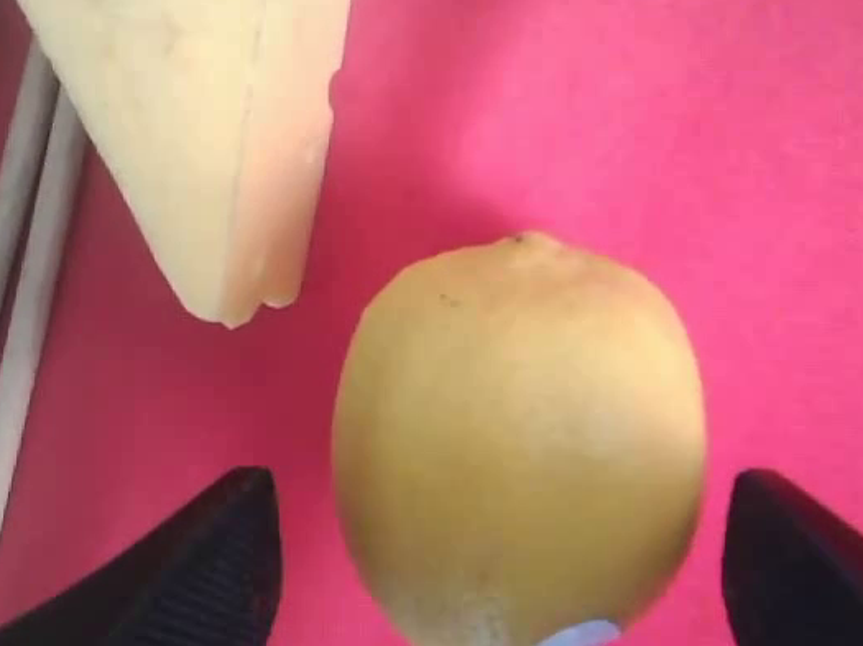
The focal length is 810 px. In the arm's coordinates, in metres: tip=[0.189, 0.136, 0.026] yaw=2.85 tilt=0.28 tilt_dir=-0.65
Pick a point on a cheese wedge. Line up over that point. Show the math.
Cheese wedge: pixel (194, 50)
Where the gripper would land: (496, 516)
Gap right in the image ≈ -0.053 m
Gap up in the image ≈ 0.065 m
Image right, in the arm's axes = (cos(yaw), sin(yaw)) = (cos(2.85), sin(2.85)) = (-0.958, 0.287)
Image up, in the arm's axes = (-sin(yaw), cos(yaw)) = (-0.287, -0.958)
Move = gap right × image right + gap up × image up = -0.053 × (-0.958, 0.287) + 0.065 × (-0.287, -0.958) = (0.032, -0.077) m
Goal = tip + move = (0.189, 0.136) + (0.032, -0.077) = (0.221, 0.059) m
Length of the move = √(0.032² + (-0.077)²) = 0.083 m
Lined up already (within 0.02 m)? 0.083 ≥ 0.02, so no
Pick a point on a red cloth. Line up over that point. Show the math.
Red cloth: pixel (778, 124)
Where the gripper would land: (496, 516)
Gap right in the image ≈ 0.036 m
Gap up in the image ≈ 0.057 m
Image right, in the arm's axes = (cos(yaw), sin(yaw)) = (cos(2.85), sin(2.85)) = (-0.958, 0.287)
Image up, in the arm's axes = (-sin(yaw), cos(yaw)) = (-0.287, -0.958)
Move = gap right × image right + gap up × image up = 0.036 × (-0.958, 0.287) + 0.057 × (-0.287, -0.958) = (-0.051, -0.044) m
Goal = tip + move = (0.189, 0.136) + (-0.051, -0.044) = (0.138, 0.092) m
Length of the move = √((-0.051)² + (-0.044)²) = 0.067 m
Lined up already (within 0.02 m)? 0.067 ≥ 0.02, so no
